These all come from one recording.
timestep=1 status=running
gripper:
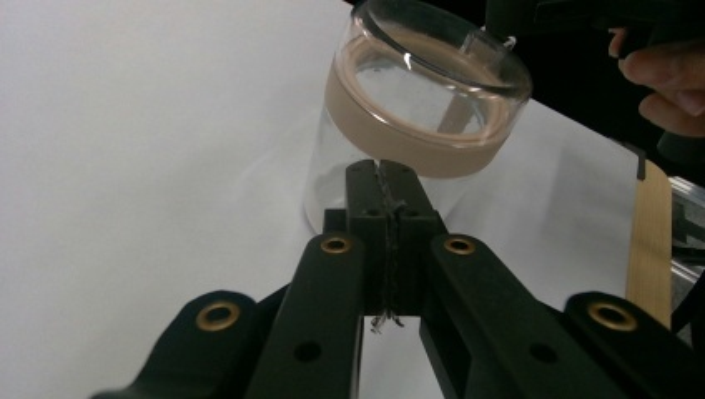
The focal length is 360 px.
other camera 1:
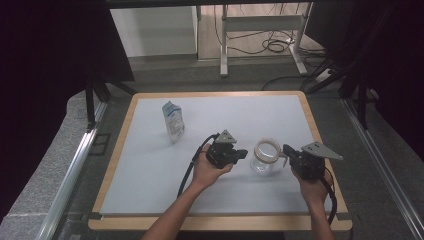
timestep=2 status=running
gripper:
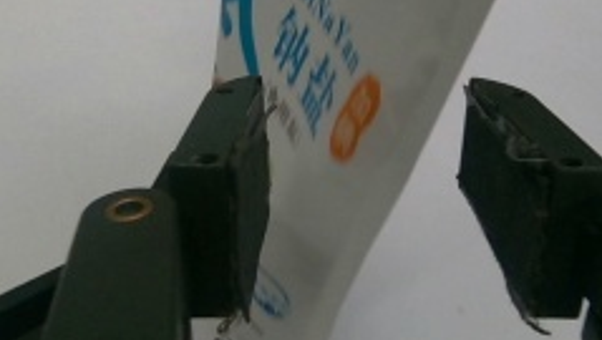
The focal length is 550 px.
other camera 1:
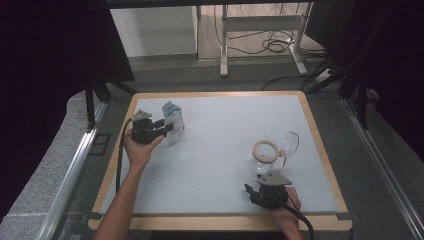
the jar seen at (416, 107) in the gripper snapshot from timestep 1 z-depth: 5.2 inches
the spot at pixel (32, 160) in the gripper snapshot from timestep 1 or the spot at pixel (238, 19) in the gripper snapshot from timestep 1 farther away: The spot at pixel (238, 19) in the gripper snapshot from timestep 1
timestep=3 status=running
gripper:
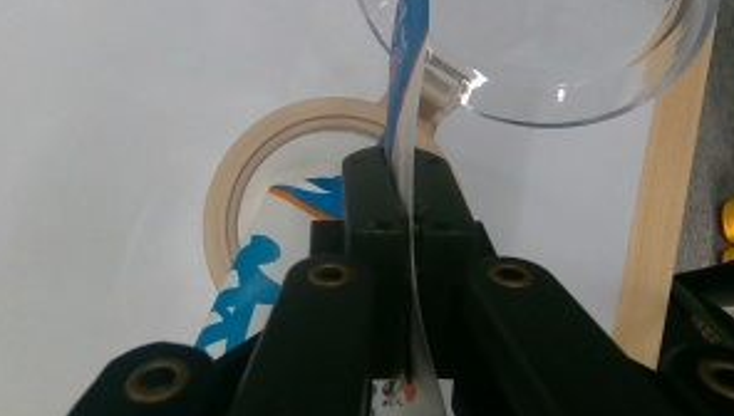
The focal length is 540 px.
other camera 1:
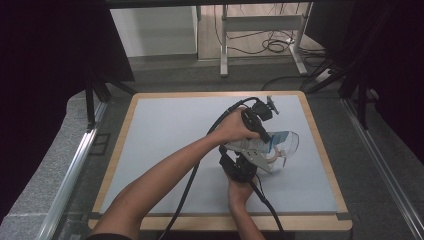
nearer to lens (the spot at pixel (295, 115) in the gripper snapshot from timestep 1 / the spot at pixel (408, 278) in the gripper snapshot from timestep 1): The spot at pixel (408, 278) in the gripper snapshot from timestep 1
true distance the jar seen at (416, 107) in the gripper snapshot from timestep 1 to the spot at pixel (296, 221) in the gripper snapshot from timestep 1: 4.1 inches
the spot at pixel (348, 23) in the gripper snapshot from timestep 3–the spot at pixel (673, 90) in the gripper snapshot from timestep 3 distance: 7.9 inches
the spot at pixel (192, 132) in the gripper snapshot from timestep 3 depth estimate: 9.7 inches
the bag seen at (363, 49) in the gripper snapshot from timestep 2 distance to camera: 4.4 inches
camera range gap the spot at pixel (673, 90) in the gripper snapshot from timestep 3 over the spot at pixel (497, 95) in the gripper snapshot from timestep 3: 6.7 inches
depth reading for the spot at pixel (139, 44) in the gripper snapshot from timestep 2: 10.5 inches
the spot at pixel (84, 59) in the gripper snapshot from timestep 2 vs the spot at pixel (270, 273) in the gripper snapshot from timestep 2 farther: The spot at pixel (84, 59) in the gripper snapshot from timestep 2
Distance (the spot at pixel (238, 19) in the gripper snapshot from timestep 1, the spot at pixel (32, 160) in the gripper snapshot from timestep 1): 7.8 inches
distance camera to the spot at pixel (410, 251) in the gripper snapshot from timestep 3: 3.5 inches
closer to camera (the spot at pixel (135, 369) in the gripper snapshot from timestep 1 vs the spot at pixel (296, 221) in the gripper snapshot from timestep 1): The spot at pixel (135, 369) in the gripper snapshot from timestep 1
